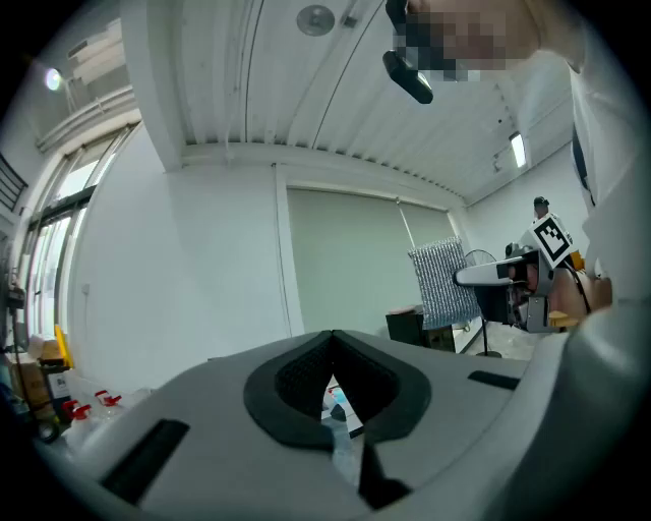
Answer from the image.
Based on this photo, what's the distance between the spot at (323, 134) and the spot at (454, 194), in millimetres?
~3656 mm.
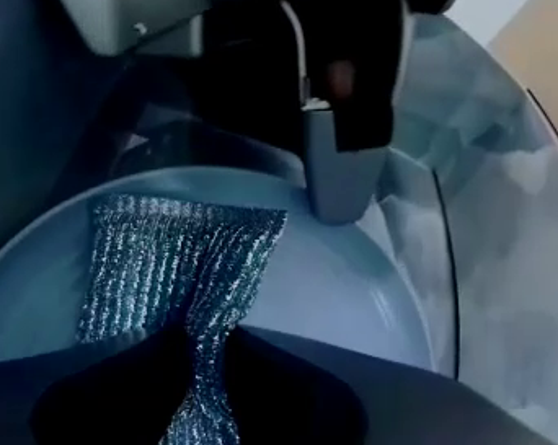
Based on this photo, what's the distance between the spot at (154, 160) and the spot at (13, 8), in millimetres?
~109 mm.
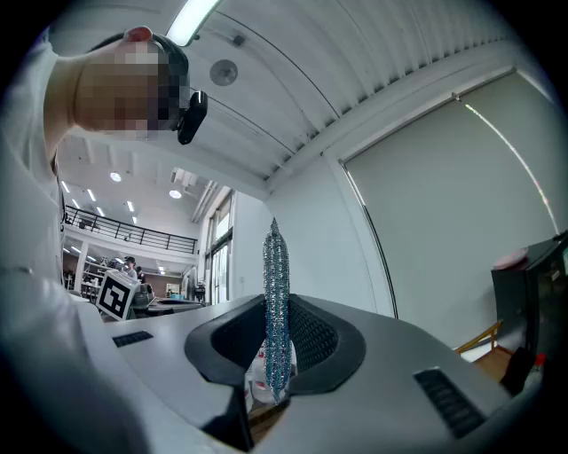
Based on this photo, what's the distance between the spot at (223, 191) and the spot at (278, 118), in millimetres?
~3732 mm.
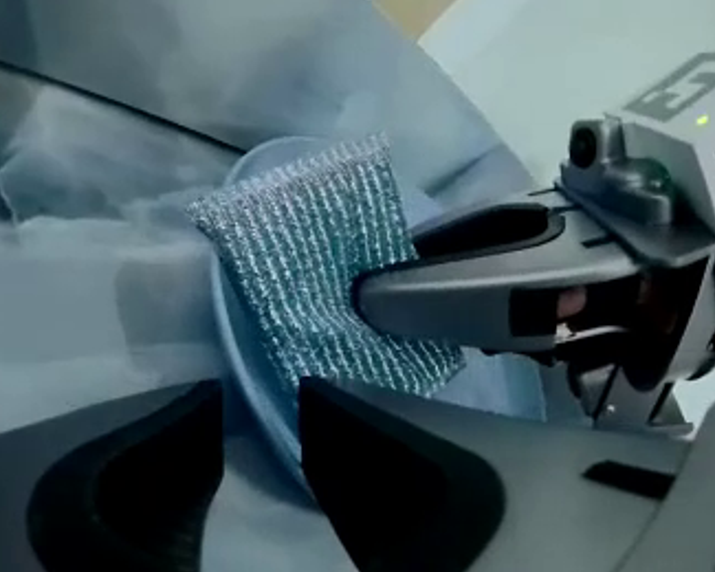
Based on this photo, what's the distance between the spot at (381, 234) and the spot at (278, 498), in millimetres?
~116 mm.
